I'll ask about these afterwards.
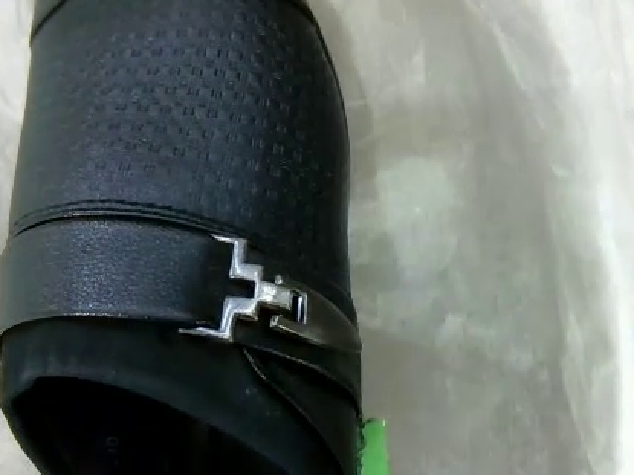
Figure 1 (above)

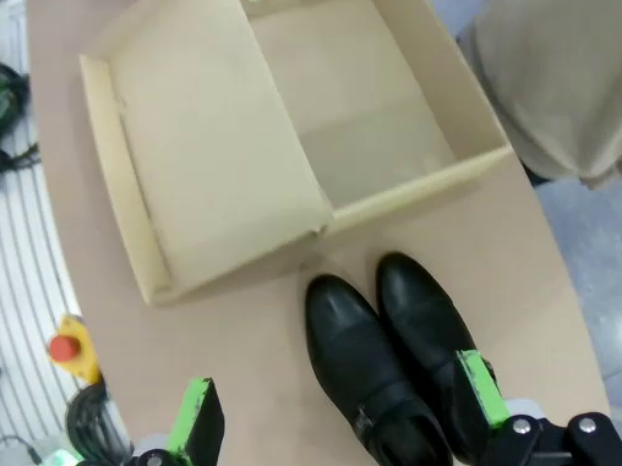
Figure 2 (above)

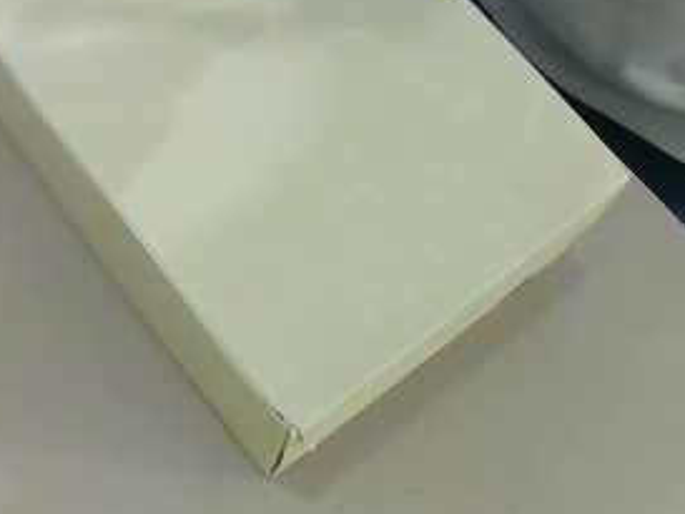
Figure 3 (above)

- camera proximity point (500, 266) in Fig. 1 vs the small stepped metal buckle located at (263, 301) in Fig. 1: The small stepped metal buckle located at (263, 301) in Fig. 1
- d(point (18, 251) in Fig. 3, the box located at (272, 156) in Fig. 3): 18.4 cm
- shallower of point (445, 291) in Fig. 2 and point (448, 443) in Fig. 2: Point (448, 443) in Fig. 2
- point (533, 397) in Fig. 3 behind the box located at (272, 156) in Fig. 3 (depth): 10.2 cm
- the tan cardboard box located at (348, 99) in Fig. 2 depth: 55.3 cm
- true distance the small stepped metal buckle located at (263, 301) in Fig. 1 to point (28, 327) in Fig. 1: 4.5 cm
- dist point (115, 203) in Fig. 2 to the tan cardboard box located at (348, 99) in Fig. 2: 31.2 cm
